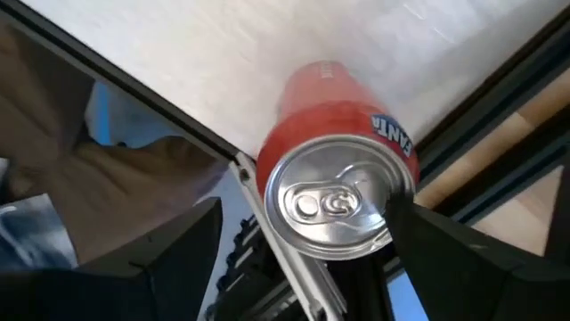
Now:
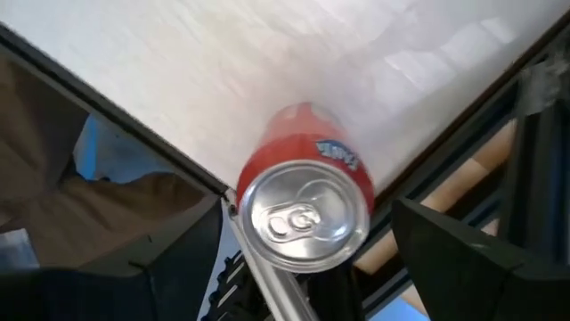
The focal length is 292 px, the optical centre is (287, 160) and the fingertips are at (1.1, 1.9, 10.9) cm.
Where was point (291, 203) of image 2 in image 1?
[326, 183]
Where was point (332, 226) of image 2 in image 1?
[371, 212]
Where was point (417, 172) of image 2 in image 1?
[449, 131]
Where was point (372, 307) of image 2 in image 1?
[393, 271]
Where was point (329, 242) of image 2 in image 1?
[364, 229]
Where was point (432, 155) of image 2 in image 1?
[469, 111]
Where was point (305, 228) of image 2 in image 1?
[338, 213]
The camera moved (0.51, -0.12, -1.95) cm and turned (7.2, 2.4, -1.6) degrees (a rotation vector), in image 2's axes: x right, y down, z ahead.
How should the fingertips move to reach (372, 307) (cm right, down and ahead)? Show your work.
Match in image 1: (393, 271)
Lens distortion: small
Corrected for the turn = (393, 271) rotated by (-7.2, -2.4, 1.6) degrees = (381, 316)
Shift in x = 381 - 372 = 9 px, too small to triangulate
Estimated depth ≈ 27.8 cm
Right of the camera ≈ 8.2 cm
Down from the camera ≈ 14.2 cm
Offset = (right, down, depth) - fingertips = (8.2, 14.2, 27.8) - (1.1, 1.9, 10.9) = (7.1, 12.3, 16.9) cm
Would closing now pinch that exact spot? no
